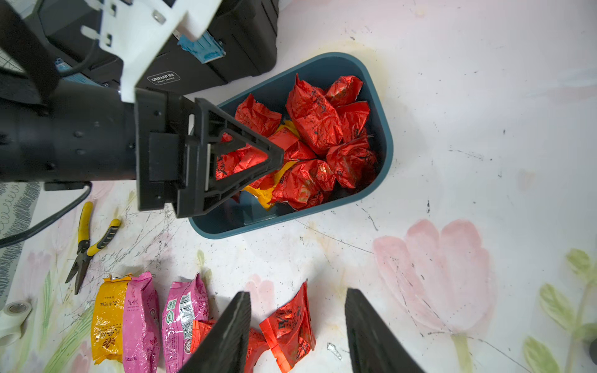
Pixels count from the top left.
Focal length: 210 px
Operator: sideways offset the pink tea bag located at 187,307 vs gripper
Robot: 14.2 cm left to line up with the pink tea bag located at 187,307.
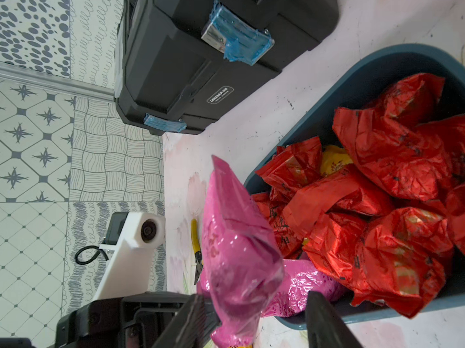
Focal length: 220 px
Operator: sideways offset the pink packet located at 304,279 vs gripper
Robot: 5.1 cm right to line up with the pink packet located at 304,279.
